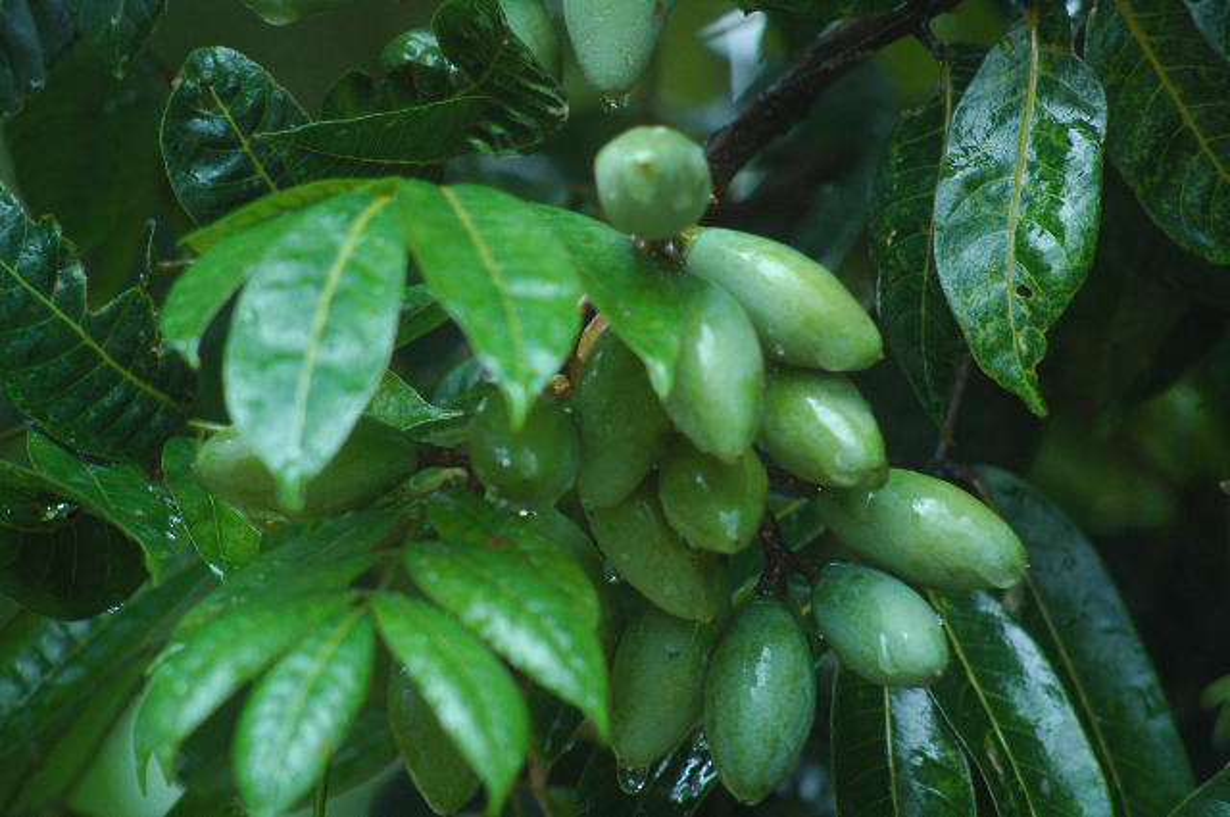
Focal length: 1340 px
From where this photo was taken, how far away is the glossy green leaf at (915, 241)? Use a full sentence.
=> From the look of it, the glossy green leaf at (915, 241) is 244 millimetres from the camera.
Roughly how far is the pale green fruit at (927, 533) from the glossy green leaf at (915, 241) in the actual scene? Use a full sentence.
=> The direct distance between the pale green fruit at (927, 533) and the glossy green leaf at (915, 241) works out to 64 millimetres.
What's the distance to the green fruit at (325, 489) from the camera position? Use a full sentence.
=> Relative to the camera, the green fruit at (325, 489) sits at a depth of 197 millimetres.
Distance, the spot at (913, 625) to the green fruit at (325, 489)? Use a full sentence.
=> Taking depth into account, the spot at (913, 625) and the green fruit at (325, 489) are 90 millimetres apart.
